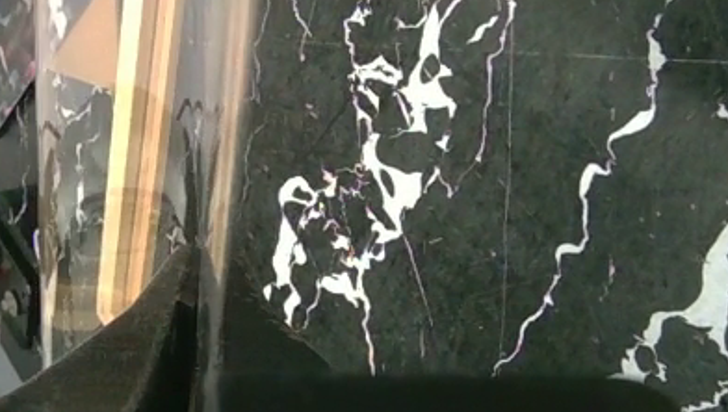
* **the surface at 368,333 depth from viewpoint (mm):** 297
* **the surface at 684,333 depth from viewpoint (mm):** 214
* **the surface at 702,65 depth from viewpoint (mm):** 194
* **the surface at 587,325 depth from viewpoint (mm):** 232
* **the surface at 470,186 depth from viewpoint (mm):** 249
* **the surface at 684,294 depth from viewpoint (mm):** 211
